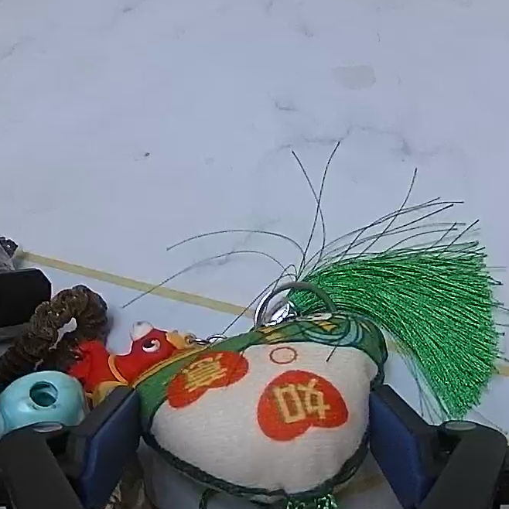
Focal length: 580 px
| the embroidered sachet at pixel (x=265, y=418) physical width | 2.1 inches |
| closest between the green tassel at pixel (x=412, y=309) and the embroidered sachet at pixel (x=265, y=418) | the embroidered sachet |
